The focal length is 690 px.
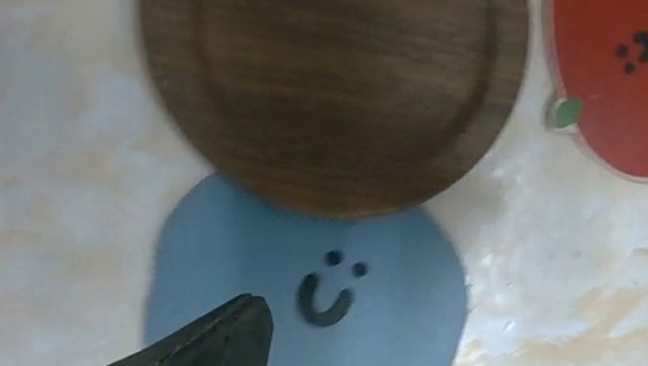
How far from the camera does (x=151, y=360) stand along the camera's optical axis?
11.1cm

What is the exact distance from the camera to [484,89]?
0.167 metres

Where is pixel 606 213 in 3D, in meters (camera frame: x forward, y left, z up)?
(0.186, -0.081, -0.008)

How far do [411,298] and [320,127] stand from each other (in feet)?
0.173

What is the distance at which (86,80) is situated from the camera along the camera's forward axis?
16.4 centimetres

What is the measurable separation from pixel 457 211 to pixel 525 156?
0.078ft

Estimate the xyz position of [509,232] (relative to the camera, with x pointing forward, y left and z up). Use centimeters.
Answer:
(18.4, -5.1, -1.3)

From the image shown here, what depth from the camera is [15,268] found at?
171 mm

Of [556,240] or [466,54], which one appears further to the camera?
[556,240]

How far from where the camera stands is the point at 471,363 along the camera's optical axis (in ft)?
0.625

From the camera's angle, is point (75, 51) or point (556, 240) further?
point (556, 240)

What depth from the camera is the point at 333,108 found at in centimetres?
16.4

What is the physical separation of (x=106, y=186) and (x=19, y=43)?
0.034m

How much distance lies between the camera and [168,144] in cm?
16.9

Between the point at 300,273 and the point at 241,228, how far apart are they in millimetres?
18

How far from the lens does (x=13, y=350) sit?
0.174m

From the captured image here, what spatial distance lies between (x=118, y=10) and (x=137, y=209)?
45 millimetres

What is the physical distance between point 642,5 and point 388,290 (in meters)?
0.103

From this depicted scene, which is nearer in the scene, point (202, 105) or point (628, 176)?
point (202, 105)

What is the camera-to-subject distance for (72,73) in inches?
6.45

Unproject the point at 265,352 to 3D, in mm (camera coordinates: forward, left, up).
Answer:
(154, 12, -37)
